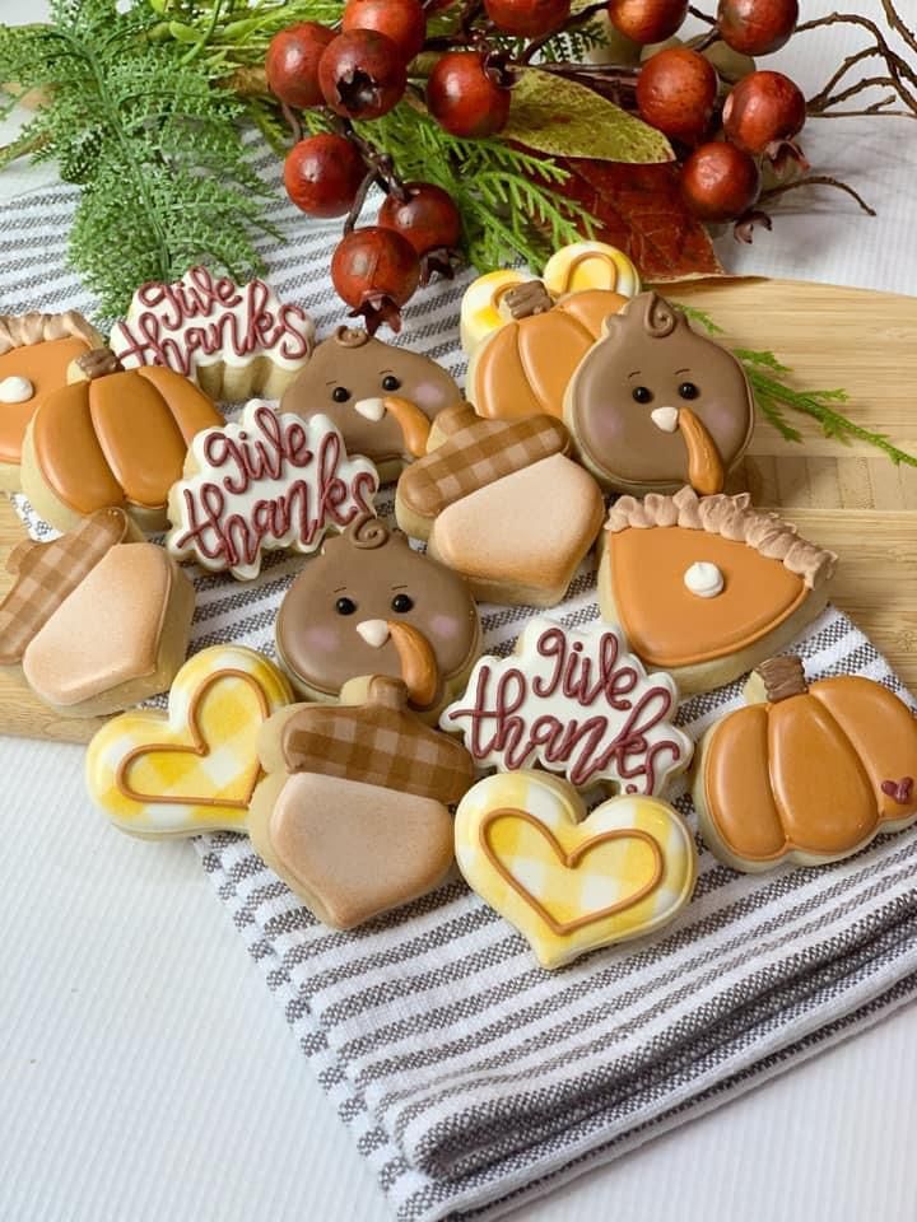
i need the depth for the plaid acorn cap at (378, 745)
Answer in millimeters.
649
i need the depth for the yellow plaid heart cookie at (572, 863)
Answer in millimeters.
643
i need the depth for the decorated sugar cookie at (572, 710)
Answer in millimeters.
668
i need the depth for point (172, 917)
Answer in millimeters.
666
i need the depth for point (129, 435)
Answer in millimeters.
714
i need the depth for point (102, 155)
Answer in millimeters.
806
